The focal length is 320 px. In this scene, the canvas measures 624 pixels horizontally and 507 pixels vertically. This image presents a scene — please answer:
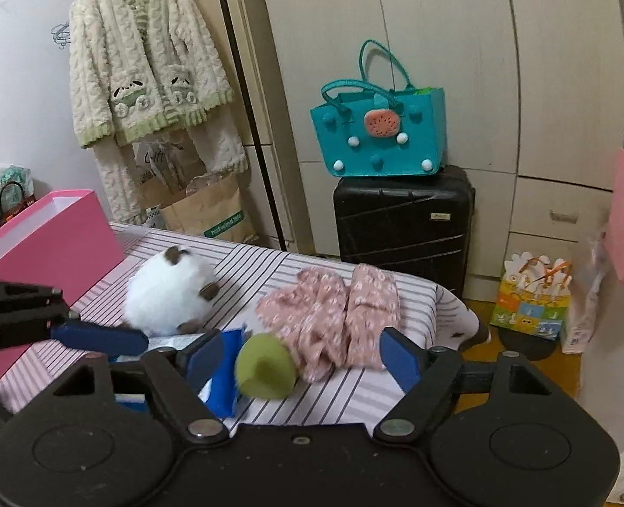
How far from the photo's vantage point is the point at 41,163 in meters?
1.059

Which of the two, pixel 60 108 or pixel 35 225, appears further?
pixel 60 108

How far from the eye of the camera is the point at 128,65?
771 millimetres

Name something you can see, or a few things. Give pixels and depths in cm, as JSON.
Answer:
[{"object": "striped tabletop", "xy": [348, 399], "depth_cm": 19.3}, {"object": "pink box", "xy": [44, 238], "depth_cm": 28.5}, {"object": "black suitcase", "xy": [401, 221], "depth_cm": 76.3}, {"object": "green soft ball", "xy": [266, 373], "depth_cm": 18.6}, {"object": "pink floral fabric", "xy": [331, 312], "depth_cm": 20.2}, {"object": "teal bag", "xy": [379, 125], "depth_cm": 67.9}]

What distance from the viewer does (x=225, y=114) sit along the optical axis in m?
1.144

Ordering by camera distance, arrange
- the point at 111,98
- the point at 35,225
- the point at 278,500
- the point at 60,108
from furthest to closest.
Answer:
the point at 60,108 > the point at 111,98 > the point at 35,225 > the point at 278,500

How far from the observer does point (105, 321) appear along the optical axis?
293 mm

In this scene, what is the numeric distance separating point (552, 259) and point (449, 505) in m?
1.097

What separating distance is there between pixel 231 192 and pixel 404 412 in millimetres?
1243

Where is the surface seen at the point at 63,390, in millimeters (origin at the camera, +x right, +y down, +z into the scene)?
(-62, 34, 58)

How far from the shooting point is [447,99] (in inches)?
29.21

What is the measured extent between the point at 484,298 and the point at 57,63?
2092 mm

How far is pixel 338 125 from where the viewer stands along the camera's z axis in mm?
743

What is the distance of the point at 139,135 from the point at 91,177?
694 millimetres

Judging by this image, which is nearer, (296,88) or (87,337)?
(87,337)

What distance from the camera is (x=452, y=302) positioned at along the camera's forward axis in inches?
11.88

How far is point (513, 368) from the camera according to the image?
0.075 metres

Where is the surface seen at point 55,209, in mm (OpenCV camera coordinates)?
(-455, -82, 437)
